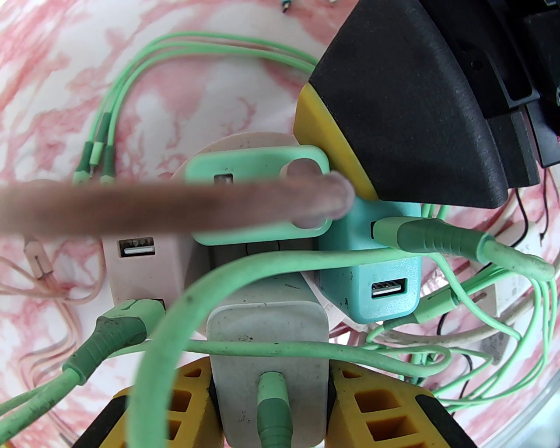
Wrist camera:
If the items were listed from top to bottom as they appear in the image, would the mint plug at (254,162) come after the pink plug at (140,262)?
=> No
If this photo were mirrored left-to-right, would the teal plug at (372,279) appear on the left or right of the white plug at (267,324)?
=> Left
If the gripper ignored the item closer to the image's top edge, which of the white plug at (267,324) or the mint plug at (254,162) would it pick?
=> The white plug
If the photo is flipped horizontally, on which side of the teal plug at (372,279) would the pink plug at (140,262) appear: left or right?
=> Right
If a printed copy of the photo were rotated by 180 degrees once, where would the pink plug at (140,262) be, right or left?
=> Right
